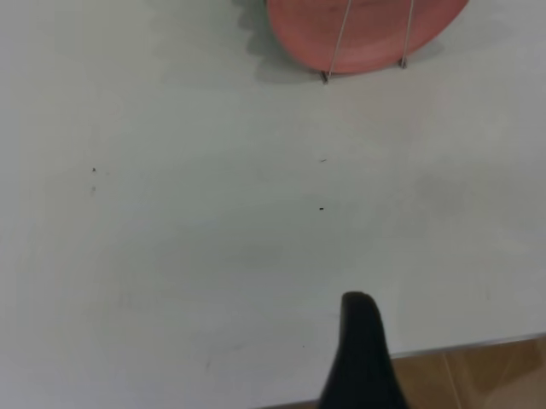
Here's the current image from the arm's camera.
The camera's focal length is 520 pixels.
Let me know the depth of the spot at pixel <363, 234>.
Around 46.1 cm
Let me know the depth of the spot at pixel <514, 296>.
Around 43.5 cm
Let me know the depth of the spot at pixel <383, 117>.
Around 52.1 cm
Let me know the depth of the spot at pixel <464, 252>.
Around 45.3 cm
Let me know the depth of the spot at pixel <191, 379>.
Around 40.7 cm
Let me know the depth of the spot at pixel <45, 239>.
Around 46.2 cm
